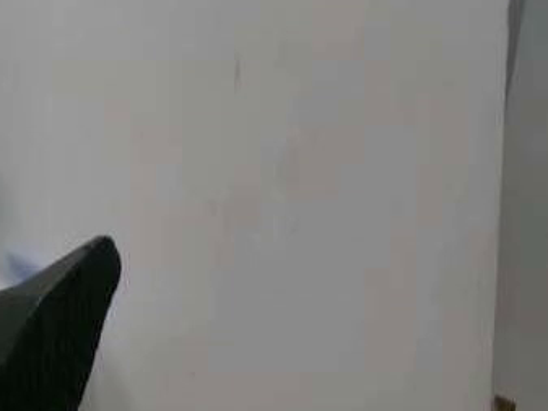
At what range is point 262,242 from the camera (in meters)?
0.466

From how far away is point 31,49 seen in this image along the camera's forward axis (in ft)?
1.550

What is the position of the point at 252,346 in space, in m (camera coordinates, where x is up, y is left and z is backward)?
(-0.093, 0.018, -0.457)

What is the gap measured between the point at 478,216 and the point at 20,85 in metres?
0.418

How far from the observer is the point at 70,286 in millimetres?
100

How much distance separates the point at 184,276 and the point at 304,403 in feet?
0.440

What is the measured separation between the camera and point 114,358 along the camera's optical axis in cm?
45.1

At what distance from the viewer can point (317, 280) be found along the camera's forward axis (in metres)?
0.465

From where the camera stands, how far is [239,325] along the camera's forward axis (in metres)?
0.459

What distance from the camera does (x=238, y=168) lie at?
471 millimetres

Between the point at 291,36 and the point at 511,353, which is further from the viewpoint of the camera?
the point at 511,353

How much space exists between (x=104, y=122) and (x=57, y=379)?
39.8 cm

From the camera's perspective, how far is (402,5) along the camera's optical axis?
491 mm

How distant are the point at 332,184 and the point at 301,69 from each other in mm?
83

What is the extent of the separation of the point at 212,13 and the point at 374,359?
0.897 feet

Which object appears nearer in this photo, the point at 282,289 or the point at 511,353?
the point at 282,289

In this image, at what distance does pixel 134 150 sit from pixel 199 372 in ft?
0.514

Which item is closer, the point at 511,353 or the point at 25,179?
the point at 25,179

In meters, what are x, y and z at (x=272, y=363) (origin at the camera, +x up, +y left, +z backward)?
(-0.104, 0.001, -0.457)

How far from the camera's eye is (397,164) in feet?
1.569

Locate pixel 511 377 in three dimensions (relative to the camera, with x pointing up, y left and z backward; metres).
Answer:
(-0.531, -0.975, -2.119)
